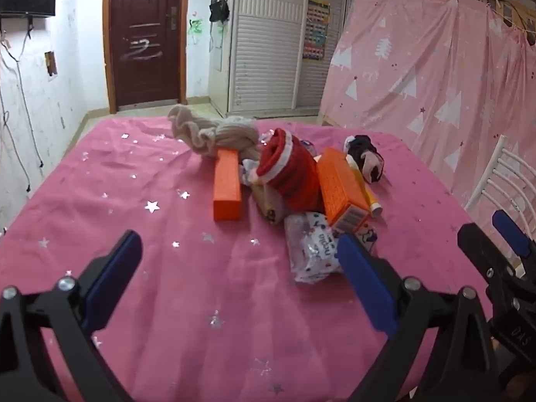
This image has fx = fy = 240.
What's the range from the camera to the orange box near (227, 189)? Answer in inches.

8.1 inches

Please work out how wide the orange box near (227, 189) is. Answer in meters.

0.025 meters

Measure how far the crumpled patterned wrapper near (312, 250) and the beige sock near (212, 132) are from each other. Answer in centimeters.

16.5 centimeters

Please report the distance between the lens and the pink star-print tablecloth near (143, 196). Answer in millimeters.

225 millimeters

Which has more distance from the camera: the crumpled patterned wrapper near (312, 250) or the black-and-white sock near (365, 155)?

the black-and-white sock

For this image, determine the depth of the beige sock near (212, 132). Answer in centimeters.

25.8 centimeters

